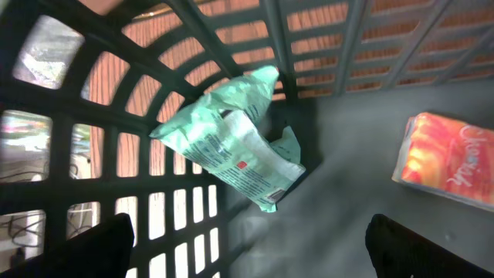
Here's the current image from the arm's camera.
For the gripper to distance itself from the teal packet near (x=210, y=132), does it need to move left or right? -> right
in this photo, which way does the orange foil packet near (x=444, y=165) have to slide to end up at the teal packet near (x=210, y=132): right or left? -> left
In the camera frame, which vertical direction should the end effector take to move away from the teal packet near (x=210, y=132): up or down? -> down
